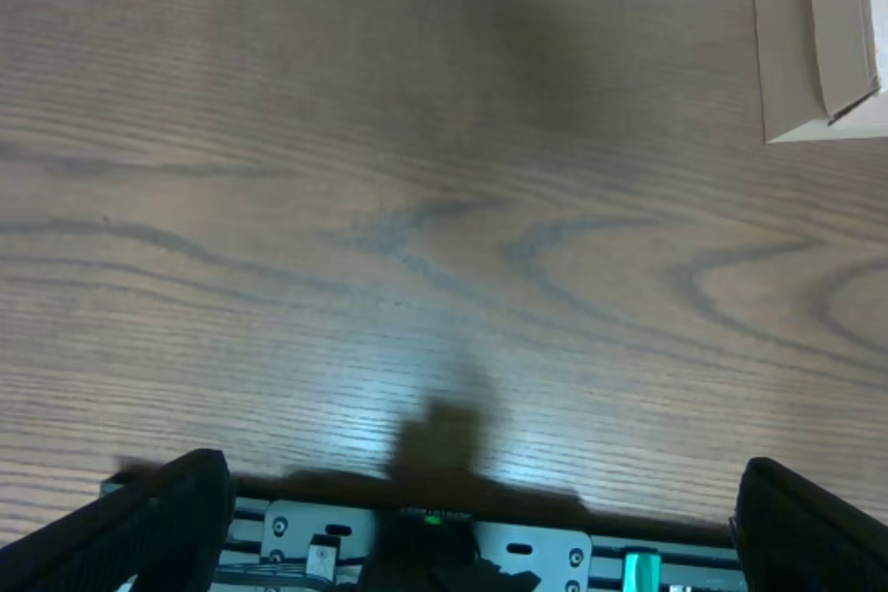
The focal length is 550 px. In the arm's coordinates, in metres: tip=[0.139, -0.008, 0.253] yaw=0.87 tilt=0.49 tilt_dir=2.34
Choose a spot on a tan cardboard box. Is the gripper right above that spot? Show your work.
Tan cardboard box: at (887, 58)
Where the gripper would land: (456, 353)
Offset right in the picture ≈ 0.209 m
Offset up in the picture ≈ 0.155 m
Picture right, in the arm's axes = (cos(yaw), sin(yaw)) = (cos(0.87), sin(0.87)) = (0.645, 0.764)
Picture up, in the arm's axes = (-sin(yaw), cos(yaw)) = (-0.764, 0.645)
Move = offset right × picture right + offset up × picture up = 0.209 × (0.645, 0.764) + 0.155 × (-0.764, 0.645) = (0.016, 0.260) m
Goal = tip + move = (0.139, -0.008) + (0.016, 0.260) = (0.155, 0.252) m
Distance to move = √(0.016² + 0.260²) = 0.260 m
Lined up (within 0.02 m)? 0.260 ≥ 0.02, so no
